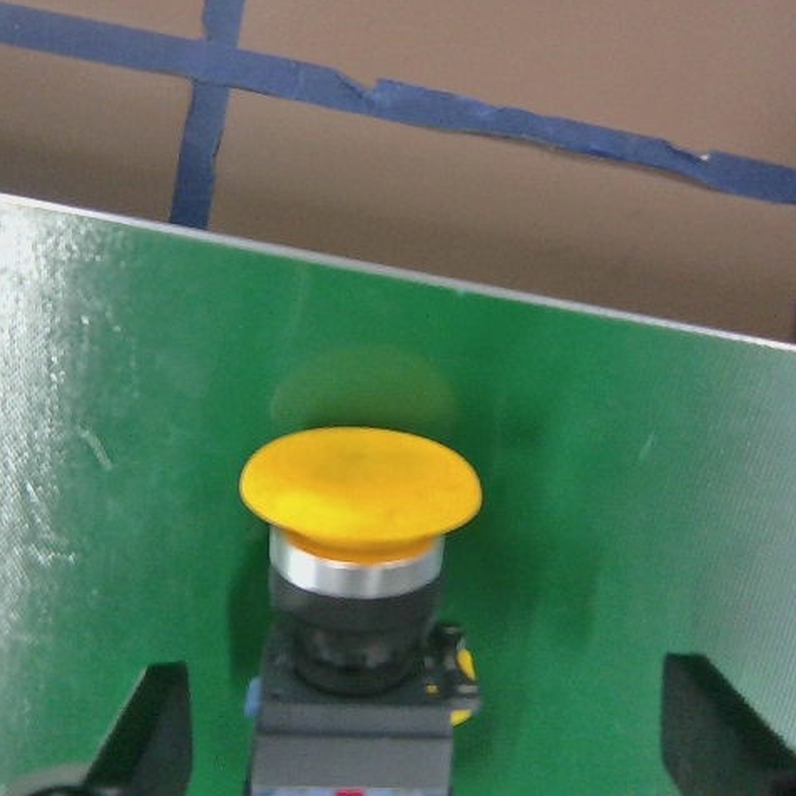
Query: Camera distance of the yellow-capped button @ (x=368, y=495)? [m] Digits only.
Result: 0.127
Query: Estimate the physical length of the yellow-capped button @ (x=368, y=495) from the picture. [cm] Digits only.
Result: 4.1
